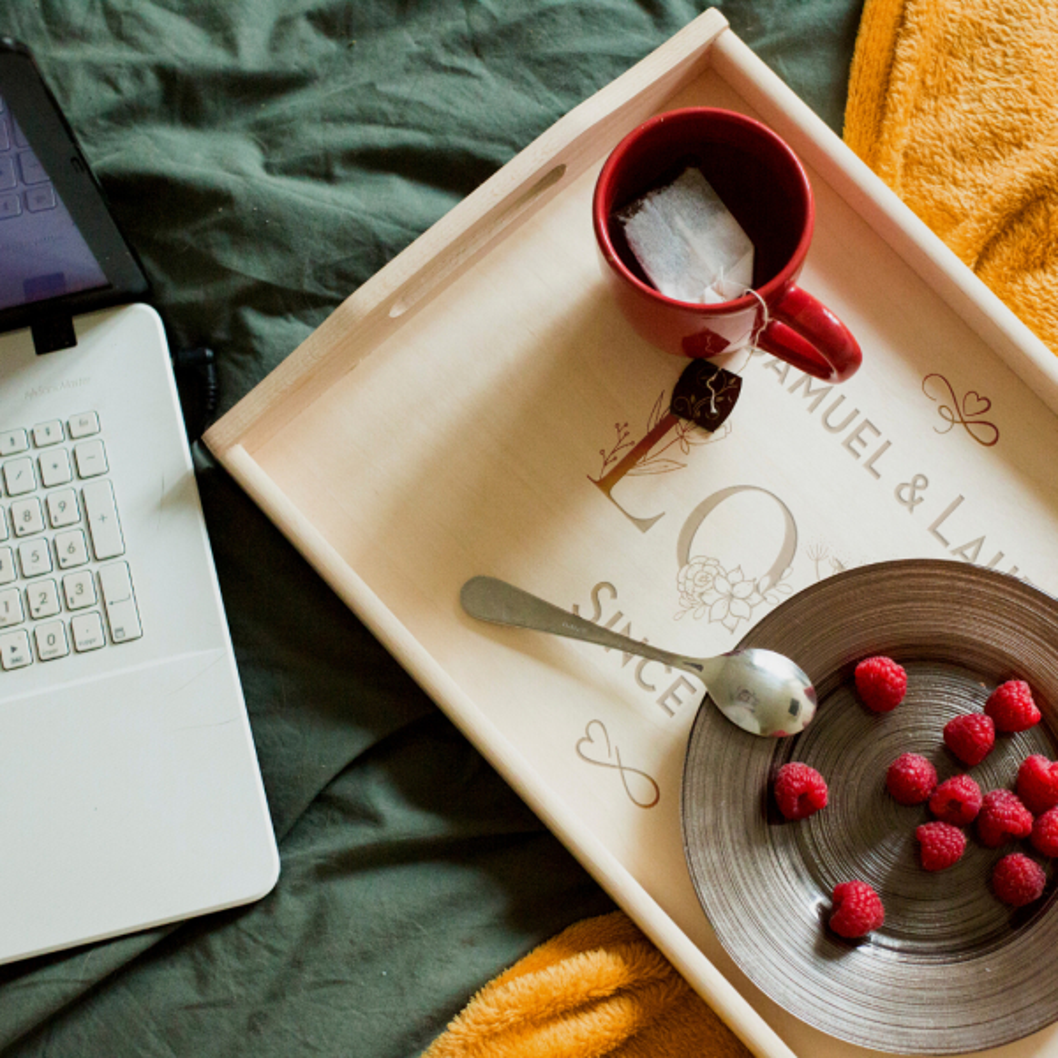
Question: how wide would u say the laptop key at (120, 602) is
Answer: Around 13 mm.

Question: Could you tell me how long the red ceramic mug at (759, 214) is in the real world?
Answer: Around 127 mm.

Question: How broad is the red ceramic mug at (759, 214)?
Answer: Around 89 mm.

Question: Estimate depth: the red ceramic mug at (759, 214).
Answer: Around 613 mm.

Question: length the laptop key at (120, 602) please
Answer: Around 33 mm.

